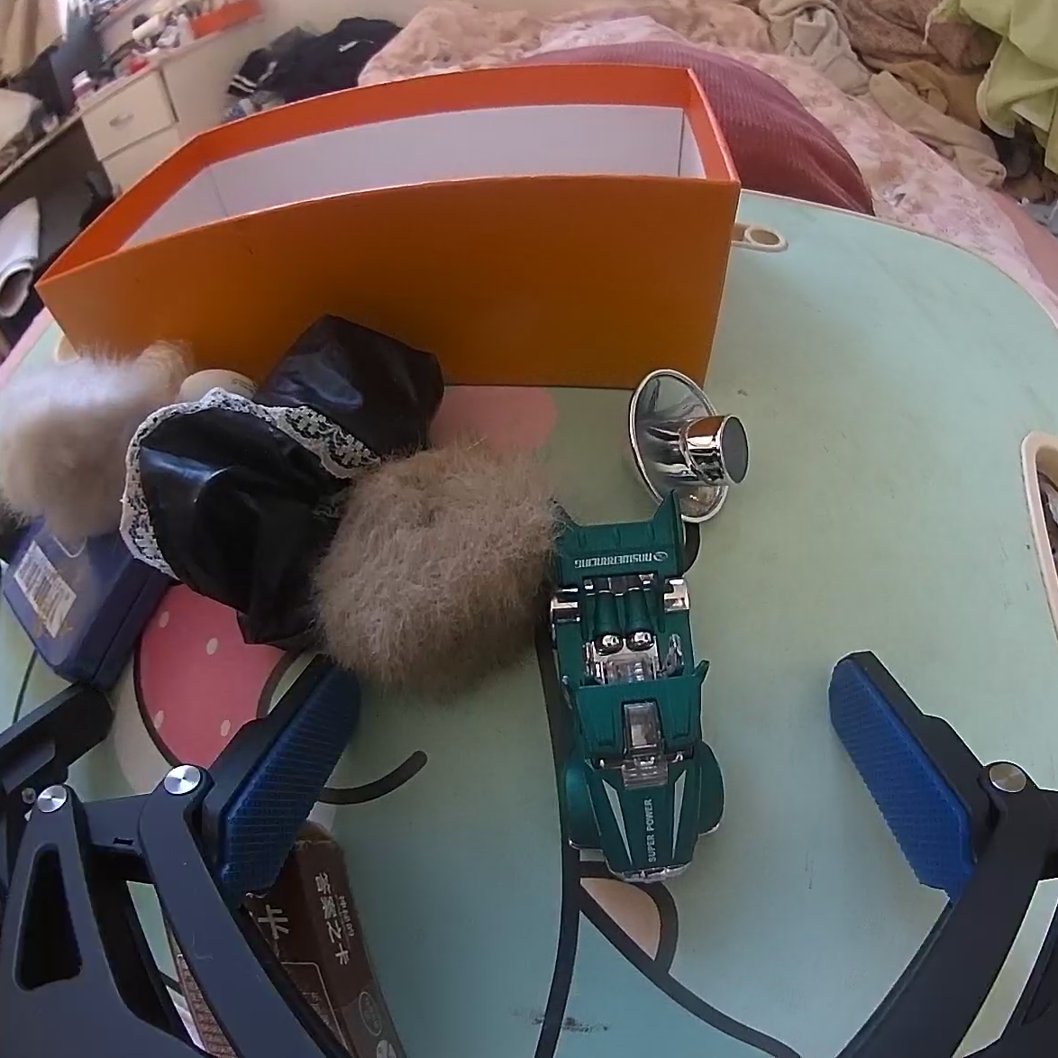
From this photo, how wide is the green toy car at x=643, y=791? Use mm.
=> 24mm
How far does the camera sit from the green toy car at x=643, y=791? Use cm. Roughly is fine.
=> 9cm
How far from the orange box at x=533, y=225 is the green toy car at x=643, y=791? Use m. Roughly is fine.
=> 0.13m
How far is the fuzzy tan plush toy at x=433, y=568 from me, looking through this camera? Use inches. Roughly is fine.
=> 4in
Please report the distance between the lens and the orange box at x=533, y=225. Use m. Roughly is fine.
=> 0.13m
